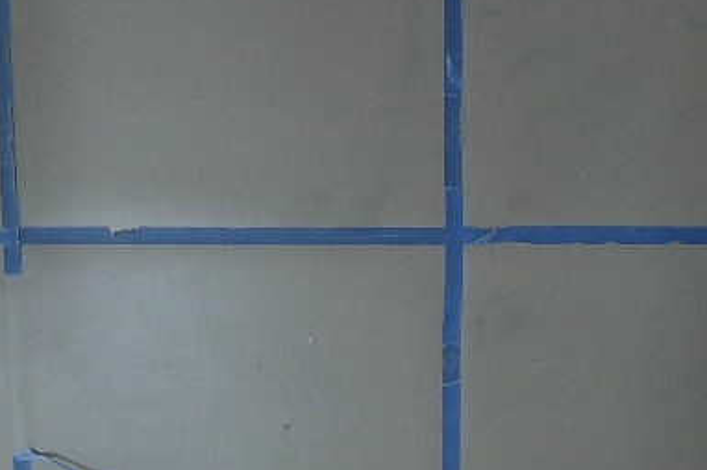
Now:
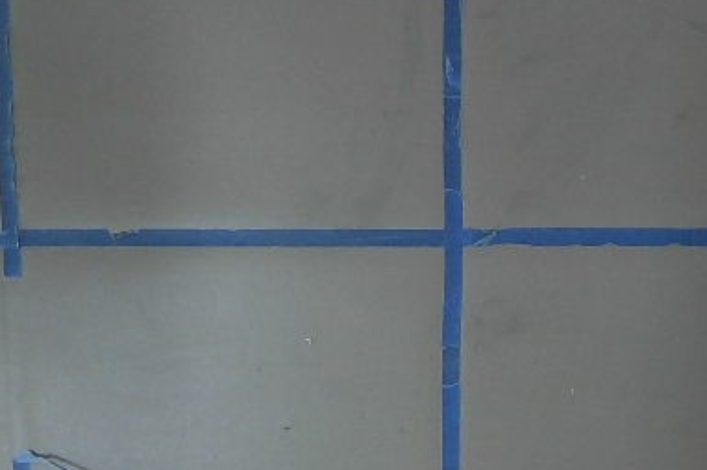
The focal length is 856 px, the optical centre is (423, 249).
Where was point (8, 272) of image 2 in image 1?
[8, 270]
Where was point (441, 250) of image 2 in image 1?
[442, 248]
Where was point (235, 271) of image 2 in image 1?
[236, 269]
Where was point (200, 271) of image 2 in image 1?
[201, 269]
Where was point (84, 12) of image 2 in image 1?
[85, 9]
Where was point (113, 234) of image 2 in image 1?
[114, 231]
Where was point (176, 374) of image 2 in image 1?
[177, 372]
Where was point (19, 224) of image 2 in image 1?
[20, 222]
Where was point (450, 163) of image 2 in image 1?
[451, 161]
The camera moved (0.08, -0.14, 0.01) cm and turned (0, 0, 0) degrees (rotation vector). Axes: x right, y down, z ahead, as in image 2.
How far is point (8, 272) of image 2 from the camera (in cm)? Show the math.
Match in image 1: (8, 270)
Lens distortion: small
Corrected for the turn = (8, 270) rotated by (0, 0, 0) degrees = (8, 270)
Disparity in y = 270 − 272 = -2 px, too small to triangulate
Depth by eye ≈ 47.7 cm
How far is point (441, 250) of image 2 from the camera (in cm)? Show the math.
Match in image 1: (442, 248)
Lens distortion: small
Corrected for the turn = (442, 248) rotated by (0, 0, 0) degrees = (442, 248)
Disparity in y = 248 − 250 = -2 px, too small to triangulate
Depth by eye ≈ 47.6 cm
